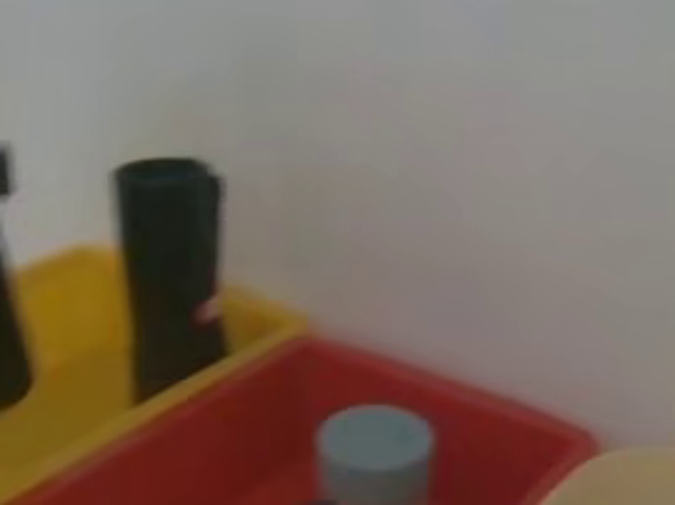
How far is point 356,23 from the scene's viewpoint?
491mm

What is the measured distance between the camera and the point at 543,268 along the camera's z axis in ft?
1.52

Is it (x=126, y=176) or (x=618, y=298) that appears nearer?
(x=618, y=298)

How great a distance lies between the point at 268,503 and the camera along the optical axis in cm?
50.8

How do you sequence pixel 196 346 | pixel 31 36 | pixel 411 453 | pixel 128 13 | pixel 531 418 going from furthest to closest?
1. pixel 31 36
2. pixel 128 13
3. pixel 196 346
4. pixel 531 418
5. pixel 411 453

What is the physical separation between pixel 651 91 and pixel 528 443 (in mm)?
174

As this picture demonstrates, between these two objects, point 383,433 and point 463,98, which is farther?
point 463,98

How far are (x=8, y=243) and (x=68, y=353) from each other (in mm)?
140

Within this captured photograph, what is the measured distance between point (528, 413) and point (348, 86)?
0.19m

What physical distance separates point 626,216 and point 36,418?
354 millimetres

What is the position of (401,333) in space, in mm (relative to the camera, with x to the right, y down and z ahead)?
(35, 44, 531)

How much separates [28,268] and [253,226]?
0.14 meters

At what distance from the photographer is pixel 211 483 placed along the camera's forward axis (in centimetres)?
49.2

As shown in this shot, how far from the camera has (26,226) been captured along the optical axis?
0.72 meters

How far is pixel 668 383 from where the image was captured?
17.25 inches

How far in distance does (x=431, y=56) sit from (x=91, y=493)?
0.810 ft

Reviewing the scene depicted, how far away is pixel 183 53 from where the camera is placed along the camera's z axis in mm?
571

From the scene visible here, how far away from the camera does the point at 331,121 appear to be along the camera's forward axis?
0.52 meters

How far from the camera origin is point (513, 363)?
49.0 cm

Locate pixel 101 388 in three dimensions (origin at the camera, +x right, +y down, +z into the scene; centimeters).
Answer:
(-13.8, 8.2, 61.3)

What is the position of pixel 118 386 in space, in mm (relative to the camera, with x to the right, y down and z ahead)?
(-128, 81, 610)

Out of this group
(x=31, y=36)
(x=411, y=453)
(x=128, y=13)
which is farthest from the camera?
(x=31, y=36)

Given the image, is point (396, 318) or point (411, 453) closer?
point (411, 453)
